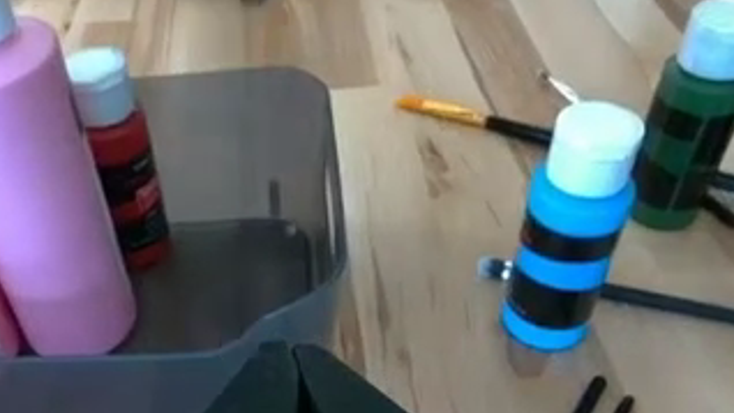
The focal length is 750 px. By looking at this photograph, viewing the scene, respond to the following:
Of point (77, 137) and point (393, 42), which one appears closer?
point (77, 137)

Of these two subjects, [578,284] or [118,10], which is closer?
[578,284]

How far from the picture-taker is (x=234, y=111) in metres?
0.335

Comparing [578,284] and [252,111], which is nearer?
[578,284]

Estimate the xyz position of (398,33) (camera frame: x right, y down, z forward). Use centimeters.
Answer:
(1.7, -11.2, 51.0)

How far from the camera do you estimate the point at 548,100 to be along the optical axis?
1.475 ft

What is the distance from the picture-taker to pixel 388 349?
1.022 feet

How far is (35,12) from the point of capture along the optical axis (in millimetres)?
544

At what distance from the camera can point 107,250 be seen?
274mm

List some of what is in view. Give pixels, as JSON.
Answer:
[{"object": "tiny red white-capped bottle", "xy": [111, 153]}]

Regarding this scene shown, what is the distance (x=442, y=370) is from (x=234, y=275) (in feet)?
0.336

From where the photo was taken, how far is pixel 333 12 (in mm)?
534

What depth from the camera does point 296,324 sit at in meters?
0.230

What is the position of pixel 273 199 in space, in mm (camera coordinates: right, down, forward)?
(-47, -3, 366)

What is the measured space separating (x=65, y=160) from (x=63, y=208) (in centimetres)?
1.8

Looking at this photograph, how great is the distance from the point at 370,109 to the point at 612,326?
0.186m

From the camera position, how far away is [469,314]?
1.074 feet

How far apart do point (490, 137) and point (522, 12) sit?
0.466ft
